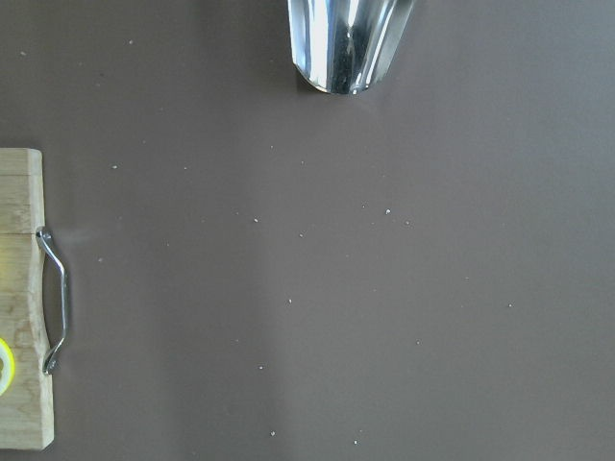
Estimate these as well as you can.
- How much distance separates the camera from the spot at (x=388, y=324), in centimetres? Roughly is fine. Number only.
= 36
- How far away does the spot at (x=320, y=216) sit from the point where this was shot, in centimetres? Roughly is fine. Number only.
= 35
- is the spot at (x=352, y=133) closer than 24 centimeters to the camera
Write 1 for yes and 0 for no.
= 0
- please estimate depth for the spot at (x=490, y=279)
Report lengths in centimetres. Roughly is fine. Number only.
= 35
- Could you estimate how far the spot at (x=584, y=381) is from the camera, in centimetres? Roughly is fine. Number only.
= 36
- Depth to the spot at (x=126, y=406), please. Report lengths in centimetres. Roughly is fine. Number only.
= 37
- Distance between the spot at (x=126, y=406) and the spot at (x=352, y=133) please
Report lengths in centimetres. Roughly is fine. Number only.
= 29
